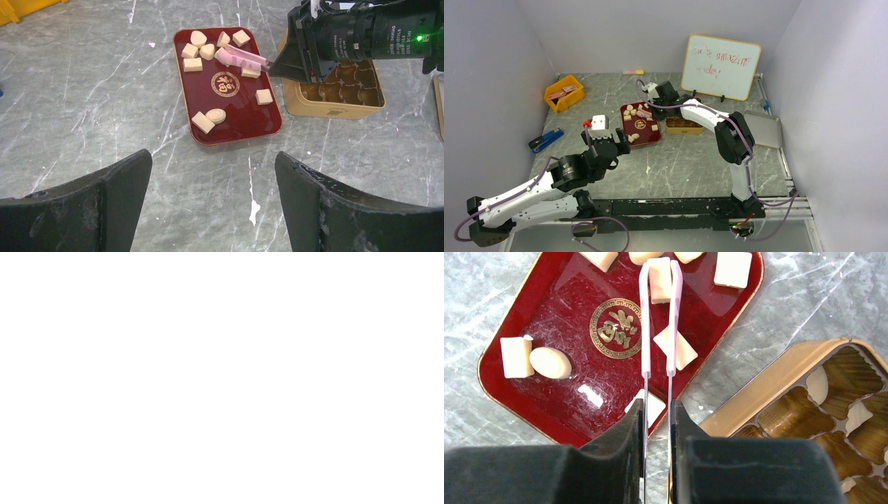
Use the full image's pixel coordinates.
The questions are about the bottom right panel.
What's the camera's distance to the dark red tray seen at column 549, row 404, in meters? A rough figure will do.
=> About 0.23 m
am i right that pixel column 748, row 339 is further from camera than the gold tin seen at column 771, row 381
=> Yes
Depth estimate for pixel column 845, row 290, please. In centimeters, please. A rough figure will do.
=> About 20 cm
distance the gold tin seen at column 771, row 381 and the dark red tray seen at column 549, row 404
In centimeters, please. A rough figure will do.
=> About 21 cm
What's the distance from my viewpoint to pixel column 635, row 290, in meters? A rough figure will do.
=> About 0.21 m
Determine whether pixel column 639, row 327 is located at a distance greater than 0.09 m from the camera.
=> Yes
